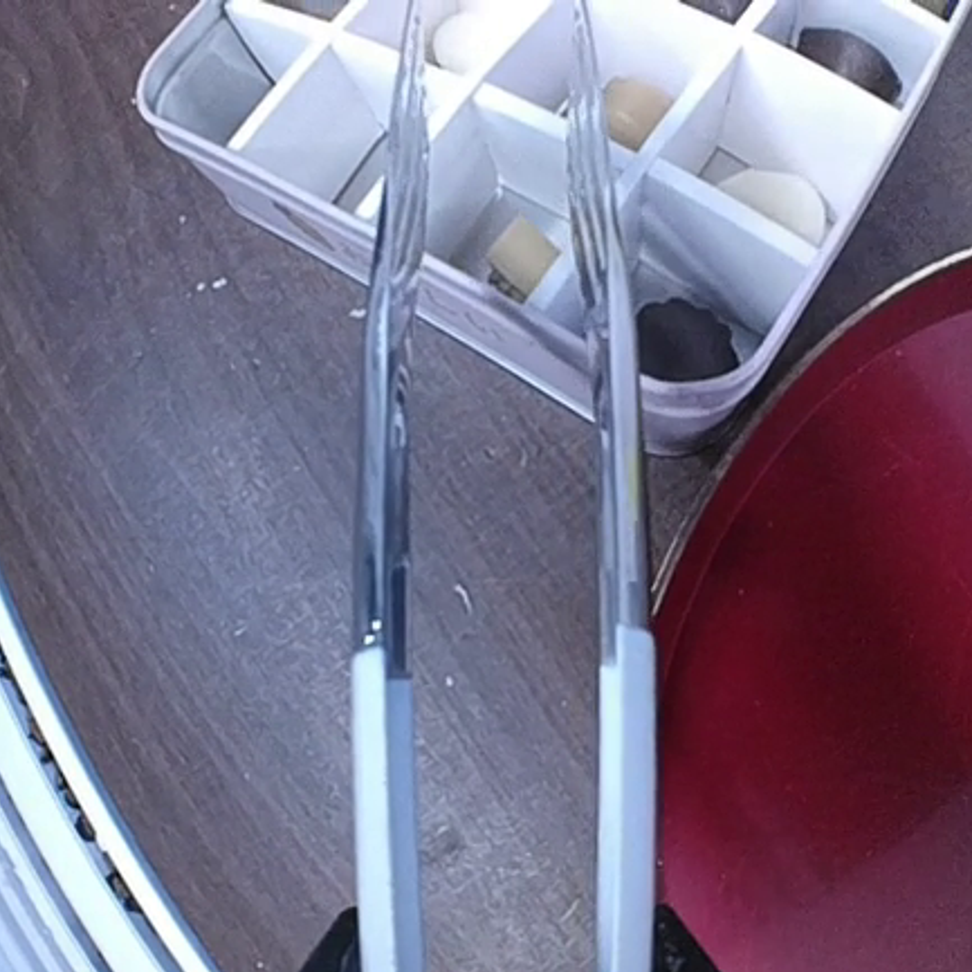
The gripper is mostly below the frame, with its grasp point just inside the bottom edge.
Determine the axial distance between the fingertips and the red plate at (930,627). 8.7 centimeters
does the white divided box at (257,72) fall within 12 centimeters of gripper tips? no
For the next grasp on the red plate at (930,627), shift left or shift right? right
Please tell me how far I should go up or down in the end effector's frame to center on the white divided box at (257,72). up by 13.8 centimeters
